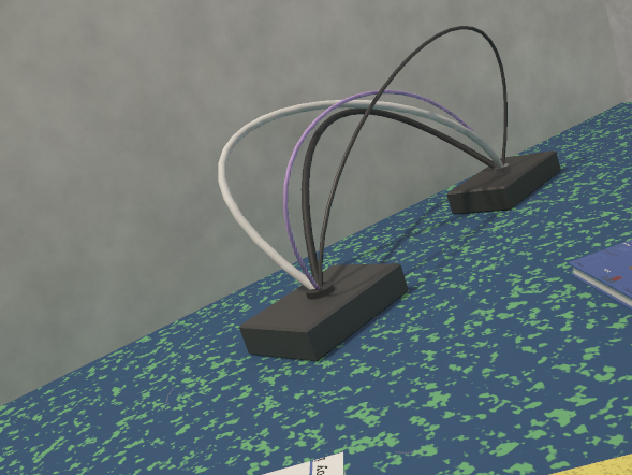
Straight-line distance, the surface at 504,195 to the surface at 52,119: 425 millimetres.
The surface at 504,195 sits 694 millimetres from the camera.
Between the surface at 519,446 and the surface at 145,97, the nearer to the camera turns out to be the surface at 519,446.
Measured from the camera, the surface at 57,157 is 642 millimetres away.
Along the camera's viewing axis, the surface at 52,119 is 638 millimetres out.
